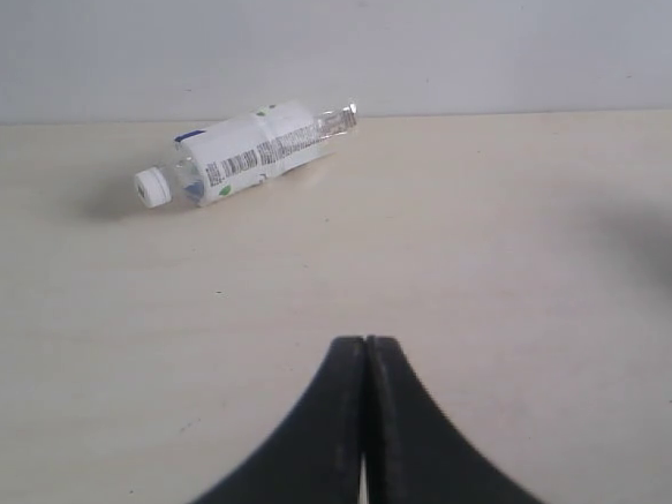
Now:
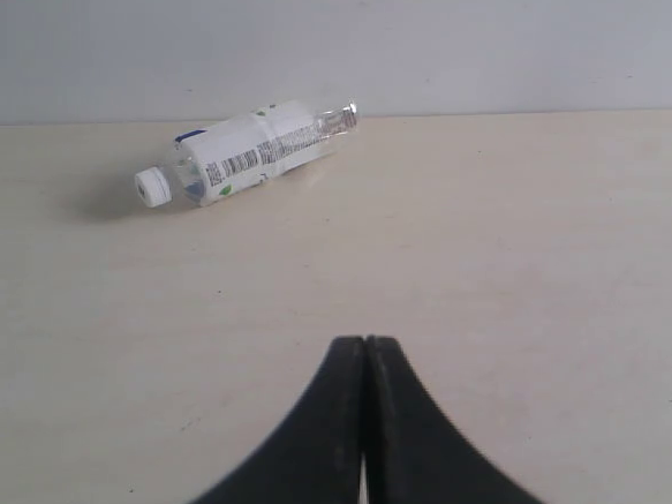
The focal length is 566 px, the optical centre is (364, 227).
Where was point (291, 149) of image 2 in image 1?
[290, 149]
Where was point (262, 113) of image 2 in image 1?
[261, 113]
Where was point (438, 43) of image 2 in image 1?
[438, 42]
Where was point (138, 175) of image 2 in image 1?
[138, 176]
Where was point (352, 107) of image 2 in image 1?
[351, 108]
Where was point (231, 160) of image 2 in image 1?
[230, 161]
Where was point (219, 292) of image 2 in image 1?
[219, 293]
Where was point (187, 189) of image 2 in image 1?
[187, 189]
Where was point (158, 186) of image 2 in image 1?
[157, 186]
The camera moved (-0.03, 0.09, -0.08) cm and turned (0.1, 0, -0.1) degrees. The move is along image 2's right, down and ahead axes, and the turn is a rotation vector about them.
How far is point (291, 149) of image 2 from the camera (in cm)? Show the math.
In image 1: (290, 149)
Lens distortion: small
With the camera's turn undone = (290, 149) rotated by (-0.1, 0, 0.1) degrees = (290, 150)
Parallax in x = 290 - 291 = -1 px, too small to triangulate
Depth by eye: about 50.8 cm
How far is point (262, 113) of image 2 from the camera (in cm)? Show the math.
In image 1: (261, 113)
Lens distortion: small
With the camera's turn undone = (261, 113) rotated by (-0.1, 0, 0.1) degrees = (261, 114)
Parallax in x = 261 - 262 = -1 px, too small to triangulate
Depth by eye: about 50.3 cm
